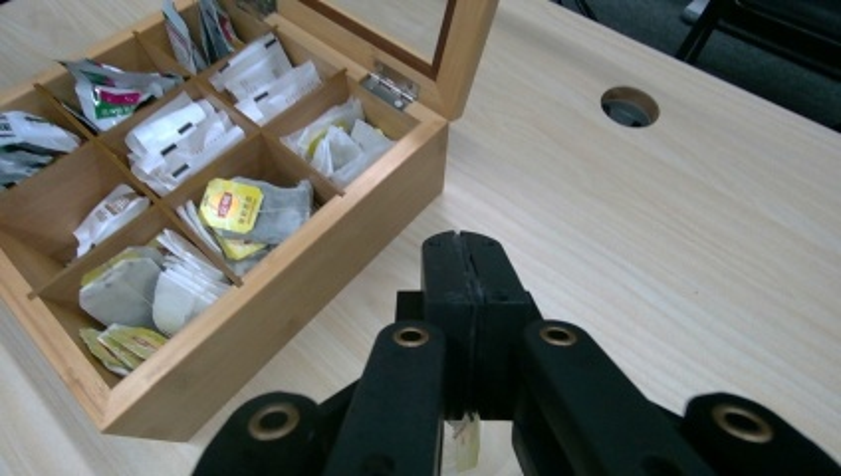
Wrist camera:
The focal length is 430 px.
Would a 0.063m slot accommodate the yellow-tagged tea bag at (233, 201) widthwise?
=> Yes.
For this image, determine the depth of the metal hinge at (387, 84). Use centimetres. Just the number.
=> 27.5
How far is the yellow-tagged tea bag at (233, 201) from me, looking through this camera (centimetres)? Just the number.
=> 24.4
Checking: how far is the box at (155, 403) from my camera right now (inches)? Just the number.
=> 7.6
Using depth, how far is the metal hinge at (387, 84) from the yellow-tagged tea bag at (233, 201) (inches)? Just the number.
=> 4.7
